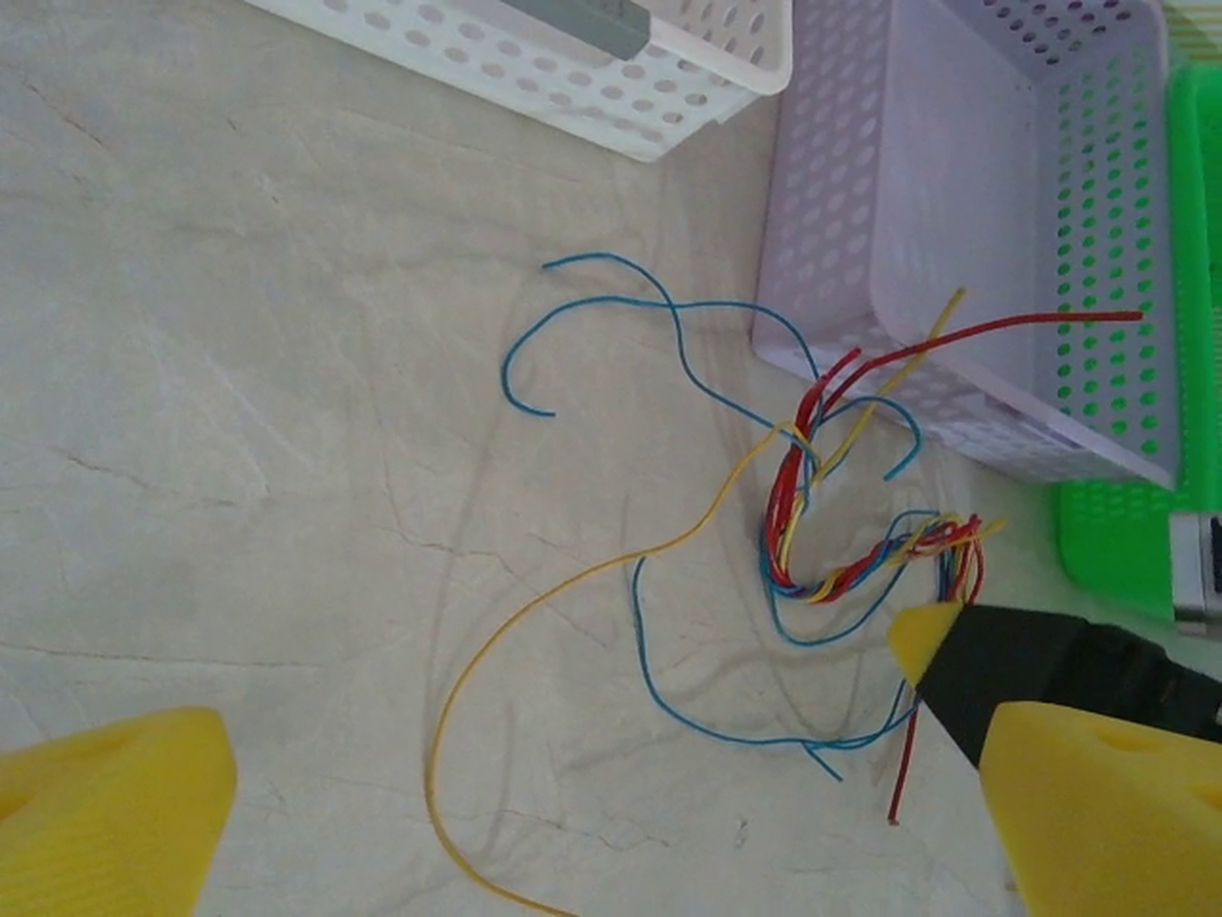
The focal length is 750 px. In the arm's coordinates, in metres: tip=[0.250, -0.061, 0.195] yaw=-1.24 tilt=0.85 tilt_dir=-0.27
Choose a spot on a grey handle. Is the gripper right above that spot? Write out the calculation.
Grey handle: at (613, 27)
Going straight down, the gripper lands at: (303, 675)
Error right in the image: about 0.063 m
Error up in the image: about 0.205 m
Image right, in the arm's axes = (cos(yaw), sin(yaw)) = (cos(-1.24), sin(-1.24)) = (0.325, -0.946)
Image up, in the arm's axes = (-sin(yaw), cos(yaw)) = (0.946, 0.325)
Move = error right * image right + error up * image up = 0.063 * (0.325, -0.946) + 0.205 * (0.946, 0.325) = (0.214, 0.007) m
New position = tip + move = (0.250, -0.061) + (0.214, 0.007) = (0.464, -0.054) m
Distance to move = sqrt(0.214^2 + 0.007^2) = 0.214 m
Lined up (within 0.02 m)? 0.214 >= 0.02, so no
